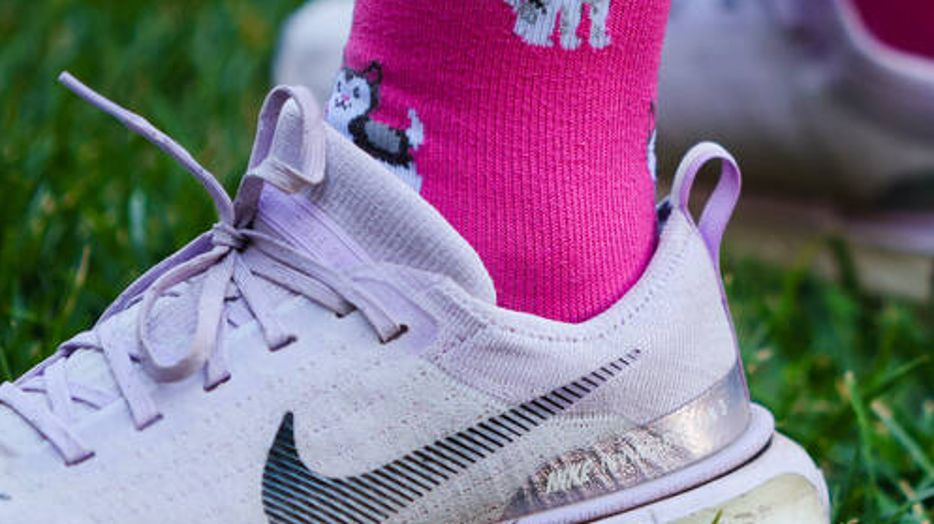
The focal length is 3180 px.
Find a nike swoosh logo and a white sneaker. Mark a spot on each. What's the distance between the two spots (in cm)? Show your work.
Nike swoosh logo: pixel (397, 477), depth ≈ 76.5 cm
White sneaker: pixel (295, 459), depth ≈ 76.0 cm
Offset in the image plane ≈ 2.4 cm
Depth offset = 76.5 − 76.0 = 0.5 cm
Total distance = √(offset in the image plane² + depth offset²) = √(2.4² + 0.5²) = 2.5 cm
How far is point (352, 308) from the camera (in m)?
0.767
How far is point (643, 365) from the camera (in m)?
0.778
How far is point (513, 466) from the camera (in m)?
0.774
